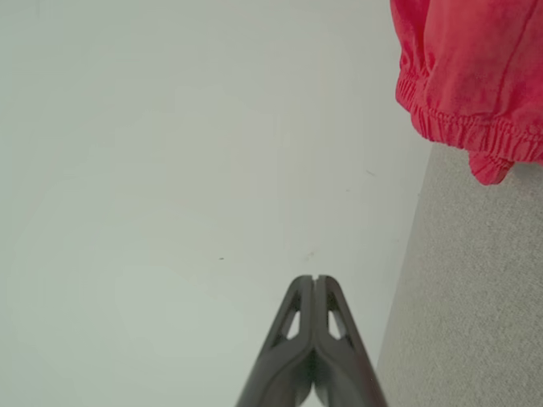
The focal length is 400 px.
Find the real distance, not the image one, between pixel x=258, y=263 and pixel x=132, y=38.
[A] 85.1 cm
[B] 39.1 cm
[B]
Of pixel x=258, y=263 and pixel x=516, y=7, which has the smaller depth?
[A] pixel x=258, y=263
[B] pixel x=516, y=7
[B]
How much further from the lens than pixel x=453, y=352 is pixel x=199, y=347?
[A] 53.3 cm
[B] 35.3 cm
[A]
Distance of pixel x=173, y=135 relative to pixel x=199, y=347?
[A] 19.1 cm
[B] 41.8 cm
[B]
What's the distance to pixel x=389, y=78 from the camera position?
[A] 56.0 cm
[B] 25.8 cm
[C] 121.6 cm
[A]
What distance separates pixel x=516, y=7 from pixel x=389, y=78?
[A] 31.1 cm
[B] 109.4 cm
[C] 71.9 cm
[D] 47.3 cm
[D]
Depth of pixel x=173, y=135 from the viewer?
[A] 61.8 cm
[B] 119.9 cm
[C] 31.8 cm
[A]
